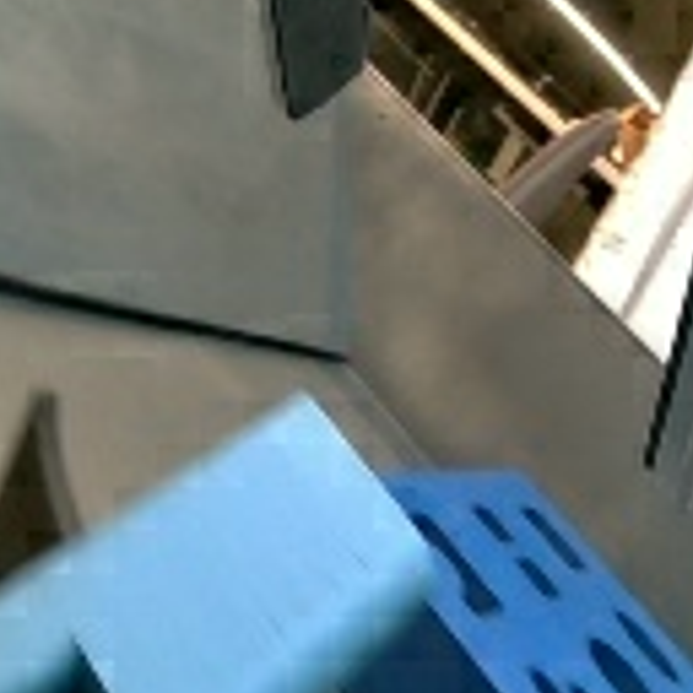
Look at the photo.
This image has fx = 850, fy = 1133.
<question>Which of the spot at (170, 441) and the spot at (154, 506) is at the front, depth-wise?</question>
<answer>The spot at (154, 506)</answer>
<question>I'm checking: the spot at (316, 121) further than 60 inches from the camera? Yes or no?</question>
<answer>No</answer>
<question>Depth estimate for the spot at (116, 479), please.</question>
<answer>Roughly 14.3 inches</answer>
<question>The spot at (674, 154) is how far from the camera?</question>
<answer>Roughly 24.4 inches</answer>
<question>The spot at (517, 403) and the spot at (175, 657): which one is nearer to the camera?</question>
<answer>The spot at (175, 657)</answer>
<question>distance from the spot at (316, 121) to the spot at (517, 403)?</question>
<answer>Roughly 8.9 inches</answer>
